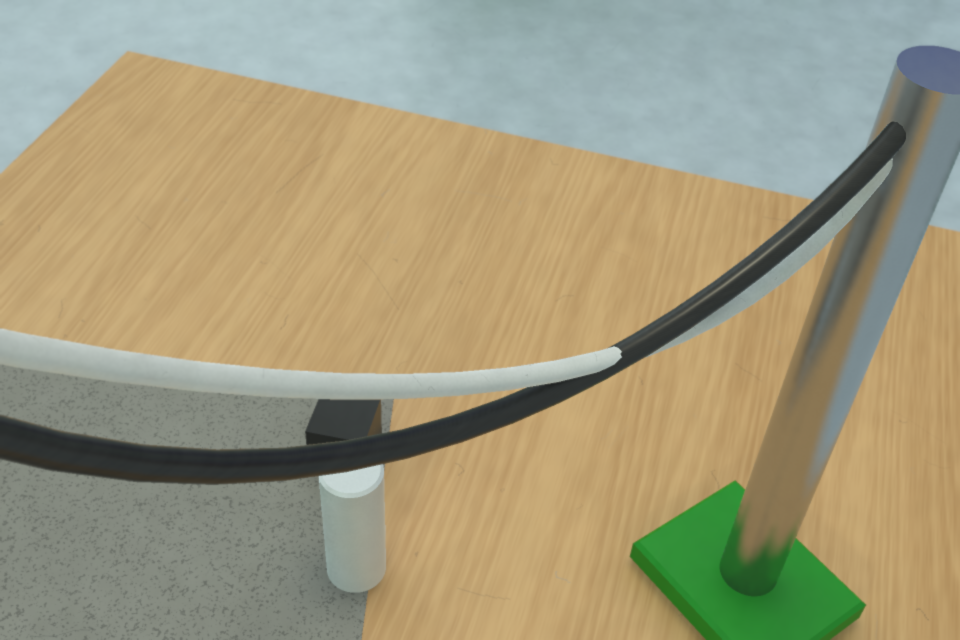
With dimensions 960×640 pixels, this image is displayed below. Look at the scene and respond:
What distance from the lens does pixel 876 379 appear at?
24.12 inches

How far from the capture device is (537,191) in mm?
717

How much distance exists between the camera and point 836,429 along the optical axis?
0.416 meters

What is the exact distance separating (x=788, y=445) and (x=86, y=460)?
28.9 cm

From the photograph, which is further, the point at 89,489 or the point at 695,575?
the point at 89,489

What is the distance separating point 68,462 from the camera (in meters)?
0.204

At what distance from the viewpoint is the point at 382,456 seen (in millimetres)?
264

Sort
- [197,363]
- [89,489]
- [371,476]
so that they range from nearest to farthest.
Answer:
[197,363], [371,476], [89,489]

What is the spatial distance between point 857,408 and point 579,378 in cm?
34.6

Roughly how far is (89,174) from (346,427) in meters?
0.292

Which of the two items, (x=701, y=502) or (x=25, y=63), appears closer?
(x=701, y=502)

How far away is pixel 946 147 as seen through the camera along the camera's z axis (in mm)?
324

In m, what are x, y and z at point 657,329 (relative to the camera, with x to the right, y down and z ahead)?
(0.049, 0.003, 0.312)

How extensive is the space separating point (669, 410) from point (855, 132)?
4.912 feet

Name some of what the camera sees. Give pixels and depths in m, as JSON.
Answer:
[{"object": "cylinder", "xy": [354, 527], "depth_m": 0.465}]

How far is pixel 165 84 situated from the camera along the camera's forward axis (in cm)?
78.4

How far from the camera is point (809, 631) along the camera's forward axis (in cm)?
48.2

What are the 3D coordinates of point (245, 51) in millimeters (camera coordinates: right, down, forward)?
(-424, -486, 2025)
